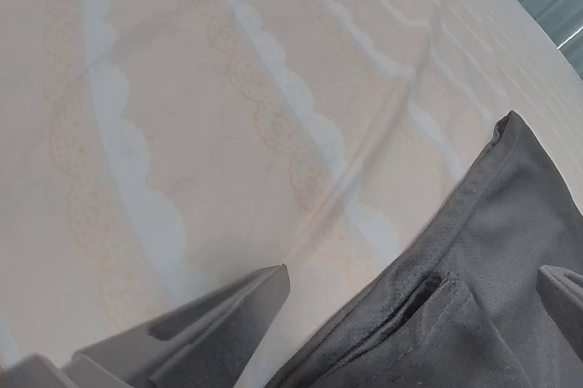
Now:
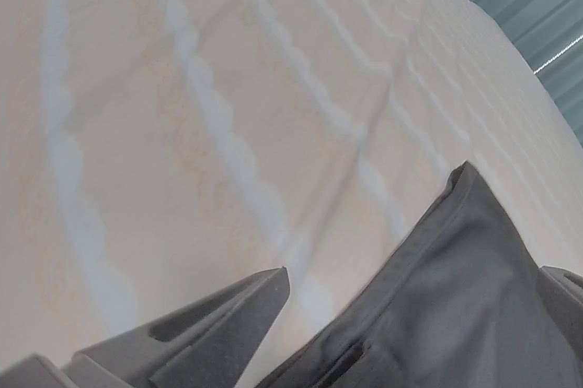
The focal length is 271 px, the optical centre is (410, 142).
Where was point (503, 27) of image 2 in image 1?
[522, 4]
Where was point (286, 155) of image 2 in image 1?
[341, 92]
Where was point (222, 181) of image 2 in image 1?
[279, 111]
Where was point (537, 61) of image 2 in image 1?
[558, 37]
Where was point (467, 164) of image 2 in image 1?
[512, 114]
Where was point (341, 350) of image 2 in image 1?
[412, 286]
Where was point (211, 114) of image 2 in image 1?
[263, 51]
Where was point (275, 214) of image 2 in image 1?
[335, 145]
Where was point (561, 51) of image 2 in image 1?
[582, 25]
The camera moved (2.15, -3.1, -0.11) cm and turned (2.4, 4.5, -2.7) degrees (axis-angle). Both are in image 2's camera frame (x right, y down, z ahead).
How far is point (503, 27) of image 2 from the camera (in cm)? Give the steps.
Match in image 1: (522, 4)
Lens distortion: too large to triangulate
Depth by eye ≈ 150.2 cm
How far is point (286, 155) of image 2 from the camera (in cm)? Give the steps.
Match in image 1: (341, 92)
Lens distortion: too large to triangulate
Depth by eye ≈ 14.4 cm
